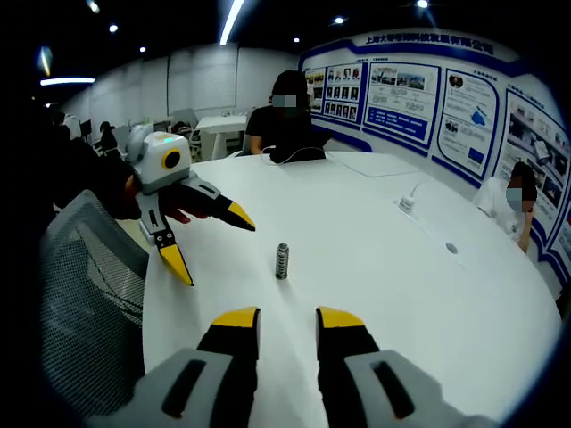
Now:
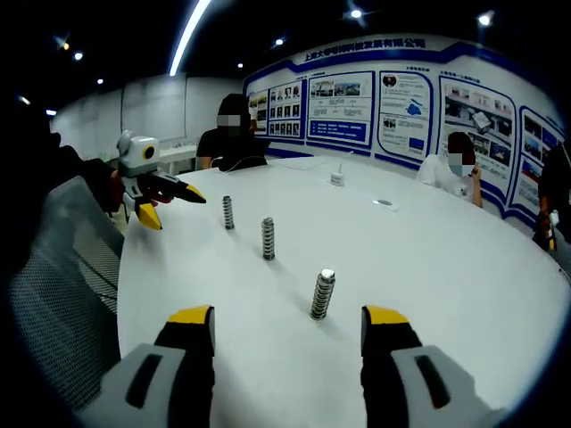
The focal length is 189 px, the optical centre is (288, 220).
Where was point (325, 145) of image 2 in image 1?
[381, 135]
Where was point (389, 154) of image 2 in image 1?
[447, 160]
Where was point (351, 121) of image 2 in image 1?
[411, 116]
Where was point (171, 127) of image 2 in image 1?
[221, 95]
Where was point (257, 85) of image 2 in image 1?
[314, 61]
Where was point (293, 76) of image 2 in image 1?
[353, 57]
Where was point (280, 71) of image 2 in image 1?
[340, 50]
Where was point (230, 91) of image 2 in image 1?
[286, 67]
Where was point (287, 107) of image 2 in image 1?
[345, 88]
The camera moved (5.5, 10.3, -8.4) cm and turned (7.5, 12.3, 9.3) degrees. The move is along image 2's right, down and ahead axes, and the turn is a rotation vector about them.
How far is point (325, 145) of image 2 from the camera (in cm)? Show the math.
In image 1: (381, 135)
Lens distortion: too large to triangulate
Estimated depth ≈ 263.3 cm
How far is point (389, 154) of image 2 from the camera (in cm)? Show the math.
In image 1: (447, 160)
Lens distortion: too large to triangulate
Estimated depth ≈ 190.7 cm
